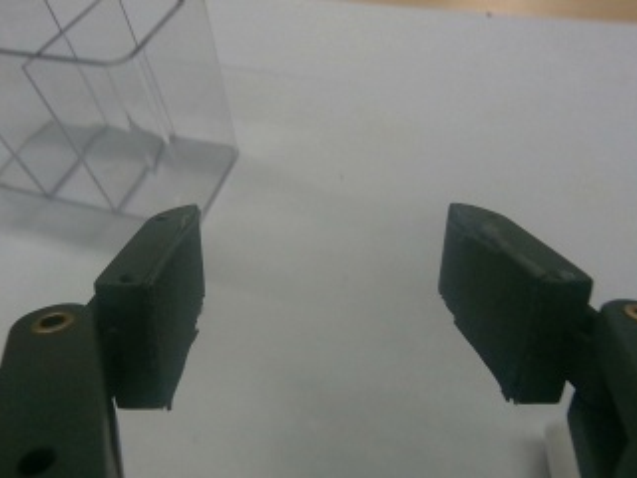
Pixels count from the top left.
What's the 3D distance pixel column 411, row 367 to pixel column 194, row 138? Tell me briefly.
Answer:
About 12.8 cm apart.
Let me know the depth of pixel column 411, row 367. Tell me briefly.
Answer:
Around 16.2 cm.
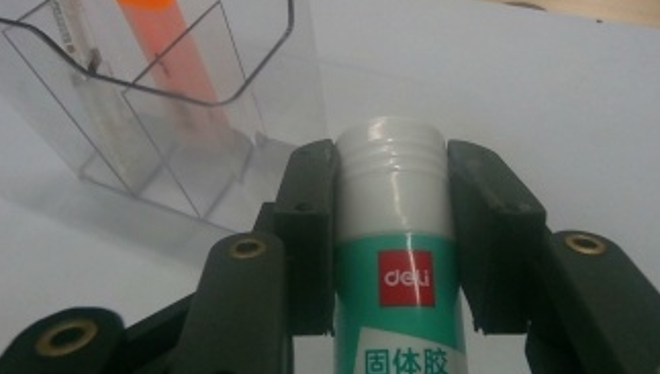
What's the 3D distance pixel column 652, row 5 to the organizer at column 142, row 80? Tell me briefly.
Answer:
About 36.3 cm apart.
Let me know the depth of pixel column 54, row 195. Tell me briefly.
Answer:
Around 23.7 cm.
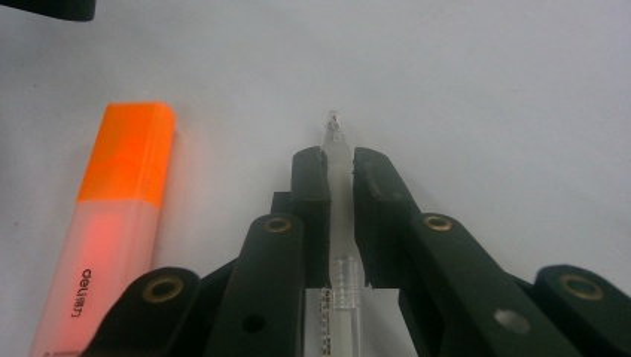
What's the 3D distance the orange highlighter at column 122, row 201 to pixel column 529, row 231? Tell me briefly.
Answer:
About 13.5 cm apart.
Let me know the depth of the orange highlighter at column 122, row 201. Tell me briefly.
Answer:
Around 9.9 cm.
